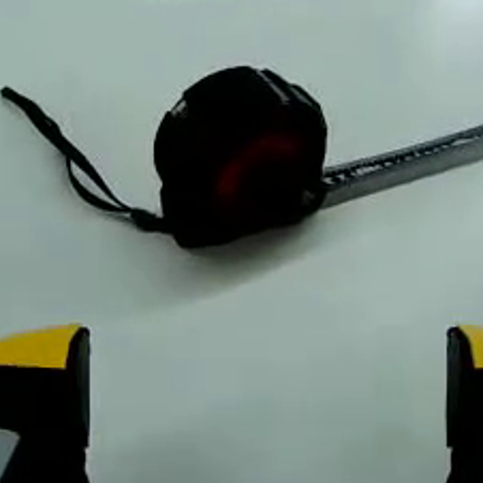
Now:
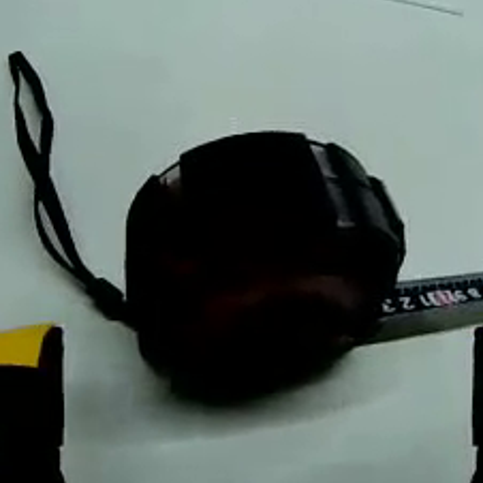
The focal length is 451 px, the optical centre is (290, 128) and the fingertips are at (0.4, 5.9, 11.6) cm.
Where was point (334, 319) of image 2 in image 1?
[295, 174]
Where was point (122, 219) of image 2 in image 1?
[149, 154]
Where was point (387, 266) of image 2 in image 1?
[320, 129]
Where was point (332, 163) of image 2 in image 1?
[273, 78]
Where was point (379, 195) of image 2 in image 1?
[304, 92]
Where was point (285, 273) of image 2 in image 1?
[263, 136]
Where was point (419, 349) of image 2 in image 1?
[358, 207]
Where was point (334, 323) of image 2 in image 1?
[296, 178]
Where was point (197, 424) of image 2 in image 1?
[213, 285]
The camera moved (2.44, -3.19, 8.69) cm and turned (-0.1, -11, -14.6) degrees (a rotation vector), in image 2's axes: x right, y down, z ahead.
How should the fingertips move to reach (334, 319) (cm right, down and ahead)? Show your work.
Same point in image 1: (295, 174)
Lens distortion: too large to triangulate
Depth by eye ≈ 12.7 cm
Right of the camera ≈ 1.3 cm
Down from the camera ≈ 5.8 cm
From the fingertips = (right, down, depth) - fingertips = (1.3, 5.8, 12.7) - (0.4, 5.9, 11.6) = (0.9, -0.1, 1.1) cm
Between the fingers? maybe
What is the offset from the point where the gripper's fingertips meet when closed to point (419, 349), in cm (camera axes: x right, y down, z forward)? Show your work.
Same point in image 1: (358, 207)
Lens distortion: too large to triangulate
Depth by eye ≈ 17.1 cm
Right of the camera ≈ 5.5 cm
Down from the camera ≈ 9.5 cm
From the fingertips = (right, down, depth) - fingertips = (5.5, 9.5, 17.1) - (0.4, 5.9, 11.6) = (5.1, 3.6, 5.5) cm
Between the fingers? no
